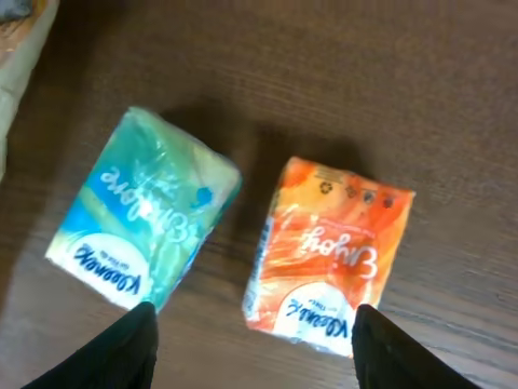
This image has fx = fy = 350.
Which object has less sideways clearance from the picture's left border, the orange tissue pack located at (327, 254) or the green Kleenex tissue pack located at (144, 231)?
The green Kleenex tissue pack
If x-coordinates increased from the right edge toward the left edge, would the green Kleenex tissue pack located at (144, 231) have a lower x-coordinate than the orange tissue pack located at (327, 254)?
No
